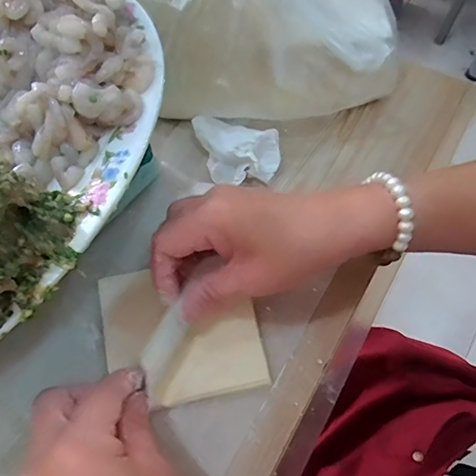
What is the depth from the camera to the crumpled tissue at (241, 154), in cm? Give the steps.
Opposite edges: (194, 134), (278, 134)
Physical size across the line of sight: about 6.6 cm
Size in the image = 278 - 194 = 84 px
Focal length: about 440 px
Distance = focal length * physical size / size in the image = 440 * 6.6 / 84 = 34.6 cm
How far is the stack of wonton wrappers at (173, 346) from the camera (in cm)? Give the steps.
Opposite edges: (103, 341), (261, 342)
Physical size across the line of sight: about 10.6 cm
Size in the image = sqrt((261 - 103)^2 + (342 - 341)^2) = 158 px
Distance = focal length * physical size / size in the image = 440 * 10.6 / 158 = 29.5 cm
